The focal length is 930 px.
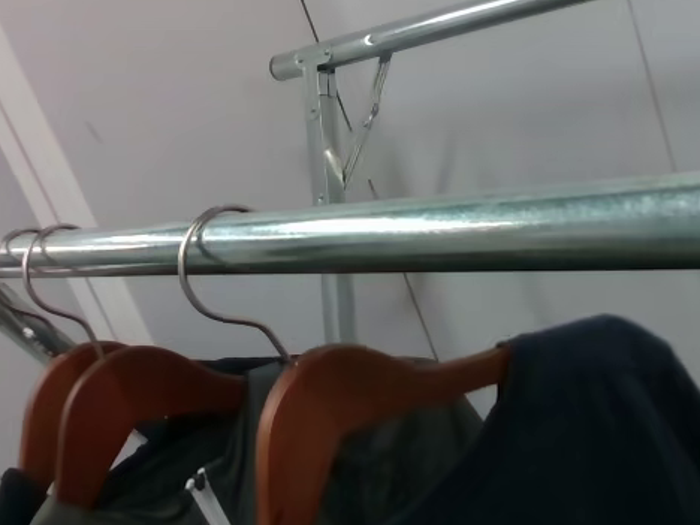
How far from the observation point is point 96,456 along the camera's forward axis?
52.8cm

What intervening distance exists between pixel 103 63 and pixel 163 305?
0.283 metres

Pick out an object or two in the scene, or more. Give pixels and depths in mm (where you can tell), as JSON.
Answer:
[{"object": "rack", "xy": [468, 234], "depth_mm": 292}, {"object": "shirt", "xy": [588, 467]}]

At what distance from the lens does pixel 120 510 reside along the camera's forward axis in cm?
52.9

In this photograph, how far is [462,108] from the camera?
1.096m

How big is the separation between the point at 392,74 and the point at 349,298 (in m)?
0.300

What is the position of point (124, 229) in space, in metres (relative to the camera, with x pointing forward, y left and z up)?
(0.462, 0.113, 0.017)

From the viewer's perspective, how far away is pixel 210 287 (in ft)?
3.610

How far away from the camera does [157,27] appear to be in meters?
0.987

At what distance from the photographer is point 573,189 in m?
0.270

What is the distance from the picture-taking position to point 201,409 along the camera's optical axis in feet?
1.869

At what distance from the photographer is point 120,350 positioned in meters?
0.540

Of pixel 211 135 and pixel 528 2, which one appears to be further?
pixel 211 135

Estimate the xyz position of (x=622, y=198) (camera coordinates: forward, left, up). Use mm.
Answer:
(255, -73, 17)

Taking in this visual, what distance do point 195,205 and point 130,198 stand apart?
8.4 cm

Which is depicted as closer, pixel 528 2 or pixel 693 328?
pixel 528 2

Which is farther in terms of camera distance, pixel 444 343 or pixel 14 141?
pixel 444 343

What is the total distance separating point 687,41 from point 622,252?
742 mm
